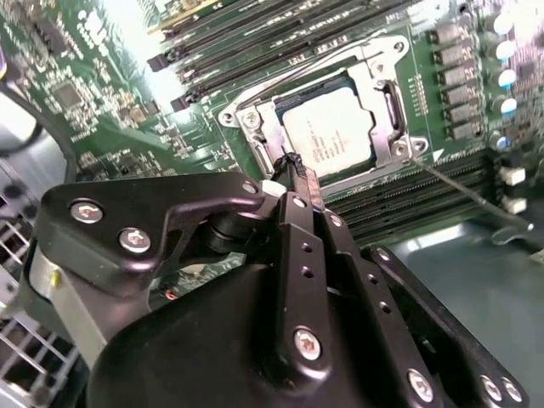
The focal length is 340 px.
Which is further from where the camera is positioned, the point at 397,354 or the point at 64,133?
the point at 64,133

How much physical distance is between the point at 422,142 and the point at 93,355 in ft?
0.62

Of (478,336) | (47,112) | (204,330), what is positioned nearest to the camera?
(204,330)

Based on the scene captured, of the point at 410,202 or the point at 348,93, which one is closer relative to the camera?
the point at 348,93

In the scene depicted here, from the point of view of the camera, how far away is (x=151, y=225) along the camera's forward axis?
78mm

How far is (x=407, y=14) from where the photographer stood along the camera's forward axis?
0.524 feet

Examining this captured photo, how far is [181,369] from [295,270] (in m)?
0.04

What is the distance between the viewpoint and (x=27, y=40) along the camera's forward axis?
0.550ft

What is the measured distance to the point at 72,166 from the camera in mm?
182

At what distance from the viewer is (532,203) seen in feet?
0.69

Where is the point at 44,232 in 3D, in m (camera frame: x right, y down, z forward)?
(-0.046, 0.006, 0.068)

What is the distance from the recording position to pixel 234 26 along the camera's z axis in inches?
6.32

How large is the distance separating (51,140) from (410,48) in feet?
0.70

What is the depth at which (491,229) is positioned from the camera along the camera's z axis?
0.21m

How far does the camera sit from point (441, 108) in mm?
183

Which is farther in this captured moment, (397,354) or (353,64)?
(353,64)

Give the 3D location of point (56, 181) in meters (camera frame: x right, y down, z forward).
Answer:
(-0.143, -0.013, 0.223)

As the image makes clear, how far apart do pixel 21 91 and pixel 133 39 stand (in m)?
0.07

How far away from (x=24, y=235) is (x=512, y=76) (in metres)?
0.30

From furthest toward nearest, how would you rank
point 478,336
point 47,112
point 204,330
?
point 47,112
point 478,336
point 204,330

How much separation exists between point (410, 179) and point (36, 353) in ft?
0.83

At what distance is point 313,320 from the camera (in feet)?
0.23

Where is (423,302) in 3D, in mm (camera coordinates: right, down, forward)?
(47, 31, 103)
